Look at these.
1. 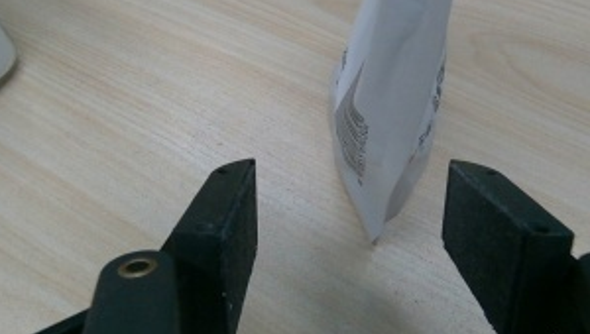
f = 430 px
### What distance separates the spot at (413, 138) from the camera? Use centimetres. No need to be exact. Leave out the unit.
10

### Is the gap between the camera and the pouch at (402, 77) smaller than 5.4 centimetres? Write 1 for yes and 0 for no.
0

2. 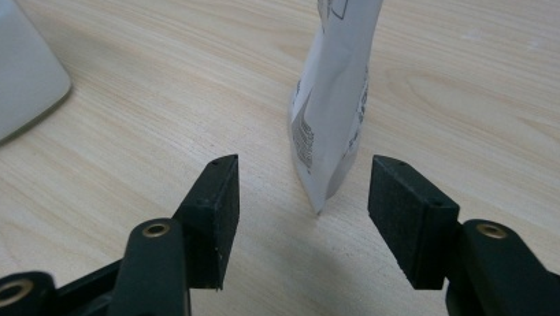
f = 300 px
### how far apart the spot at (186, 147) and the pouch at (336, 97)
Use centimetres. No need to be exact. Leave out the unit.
10

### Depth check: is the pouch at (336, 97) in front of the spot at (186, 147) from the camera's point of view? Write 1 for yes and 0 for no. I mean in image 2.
1

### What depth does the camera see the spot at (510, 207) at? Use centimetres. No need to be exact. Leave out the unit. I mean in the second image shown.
14

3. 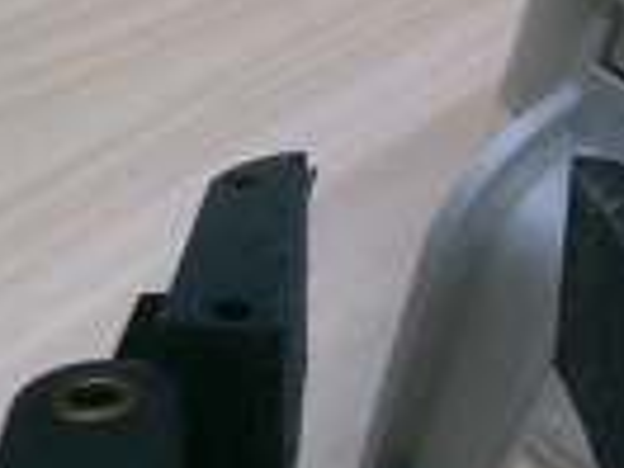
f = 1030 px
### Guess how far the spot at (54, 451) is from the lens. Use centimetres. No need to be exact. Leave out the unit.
7

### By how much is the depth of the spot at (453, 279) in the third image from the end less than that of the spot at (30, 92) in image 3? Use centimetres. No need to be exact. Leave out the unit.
13

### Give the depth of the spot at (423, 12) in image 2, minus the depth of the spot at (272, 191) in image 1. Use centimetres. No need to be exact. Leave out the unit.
9

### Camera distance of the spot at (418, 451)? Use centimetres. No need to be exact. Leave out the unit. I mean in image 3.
15

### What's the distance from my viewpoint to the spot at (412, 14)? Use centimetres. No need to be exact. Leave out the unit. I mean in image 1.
8

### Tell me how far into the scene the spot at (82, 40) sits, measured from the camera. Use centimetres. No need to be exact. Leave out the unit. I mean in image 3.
27

